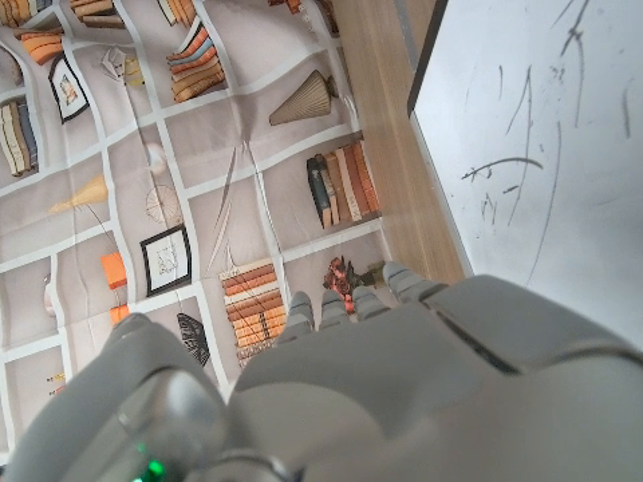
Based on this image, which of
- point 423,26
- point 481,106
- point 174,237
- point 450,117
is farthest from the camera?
point 174,237

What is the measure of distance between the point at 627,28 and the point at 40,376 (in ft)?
2.729

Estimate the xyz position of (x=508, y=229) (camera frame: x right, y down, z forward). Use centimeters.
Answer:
(10.4, -0.6, 18.5)

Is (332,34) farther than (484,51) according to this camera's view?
Yes

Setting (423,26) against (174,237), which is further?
(174,237)

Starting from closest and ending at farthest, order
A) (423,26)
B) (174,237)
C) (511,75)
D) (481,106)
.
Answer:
(511,75)
(481,106)
(423,26)
(174,237)

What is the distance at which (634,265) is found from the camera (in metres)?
0.120

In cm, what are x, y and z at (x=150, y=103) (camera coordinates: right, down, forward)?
(-33.5, -24.7, 54.9)

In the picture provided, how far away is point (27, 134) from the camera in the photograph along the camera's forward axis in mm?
584

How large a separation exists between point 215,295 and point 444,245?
0.395m

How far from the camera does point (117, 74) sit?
552 mm

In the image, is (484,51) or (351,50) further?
(351,50)

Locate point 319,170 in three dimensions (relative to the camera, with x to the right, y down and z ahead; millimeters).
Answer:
(-7, -116, 545)

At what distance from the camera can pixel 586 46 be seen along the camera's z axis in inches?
4.69

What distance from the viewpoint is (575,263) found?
5.71 inches

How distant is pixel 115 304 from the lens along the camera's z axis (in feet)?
1.748

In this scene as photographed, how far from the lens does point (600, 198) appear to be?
12.6cm

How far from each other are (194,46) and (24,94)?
40.9 centimetres

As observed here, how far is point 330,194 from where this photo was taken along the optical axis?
0.548 metres

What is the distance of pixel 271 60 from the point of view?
1.884 feet

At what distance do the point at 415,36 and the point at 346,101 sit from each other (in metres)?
0.296

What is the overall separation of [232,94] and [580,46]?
0.560 m

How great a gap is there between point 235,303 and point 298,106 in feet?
1.170
